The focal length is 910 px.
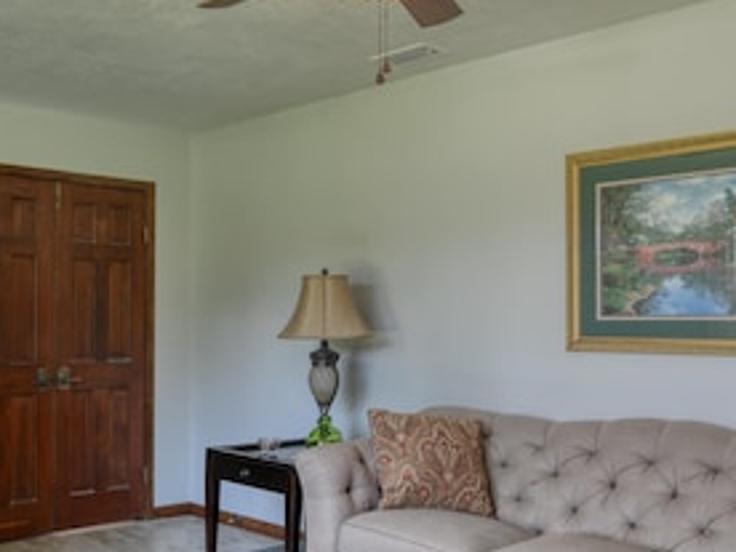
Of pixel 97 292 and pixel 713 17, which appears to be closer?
pixel 713 17

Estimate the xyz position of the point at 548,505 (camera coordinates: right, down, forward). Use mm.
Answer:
(679, 891, 3591)

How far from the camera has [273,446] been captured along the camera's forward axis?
14.6 feet

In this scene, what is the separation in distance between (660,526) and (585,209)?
1.38 metres

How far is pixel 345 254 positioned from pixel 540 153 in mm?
1240

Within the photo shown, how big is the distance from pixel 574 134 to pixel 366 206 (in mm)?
1202

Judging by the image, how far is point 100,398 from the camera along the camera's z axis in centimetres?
537

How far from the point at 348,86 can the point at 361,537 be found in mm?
2426

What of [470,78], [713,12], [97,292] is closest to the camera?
[713,12]

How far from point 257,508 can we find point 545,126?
2727mm

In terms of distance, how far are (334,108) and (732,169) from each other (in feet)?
7.07

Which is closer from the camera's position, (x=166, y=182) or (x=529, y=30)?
(x=529, y=30)

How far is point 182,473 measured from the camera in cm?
577

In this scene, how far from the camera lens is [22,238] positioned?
5024 mm

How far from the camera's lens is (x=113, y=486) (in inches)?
213

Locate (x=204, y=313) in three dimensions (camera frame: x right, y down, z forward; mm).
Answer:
(-1079, 246, 5816)

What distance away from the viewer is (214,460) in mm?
4314

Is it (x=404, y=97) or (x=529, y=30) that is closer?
(x=529, y=30)

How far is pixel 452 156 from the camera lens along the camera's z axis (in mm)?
4523

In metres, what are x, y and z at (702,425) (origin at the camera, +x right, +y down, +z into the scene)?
(1.21, 0.56, 3.52)

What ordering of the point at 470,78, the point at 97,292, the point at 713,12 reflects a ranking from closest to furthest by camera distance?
the point at 713,12 < the point at 470,78 < the point at 97,292

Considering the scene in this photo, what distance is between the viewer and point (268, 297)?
5.41m

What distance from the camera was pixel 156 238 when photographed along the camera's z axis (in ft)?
18.7
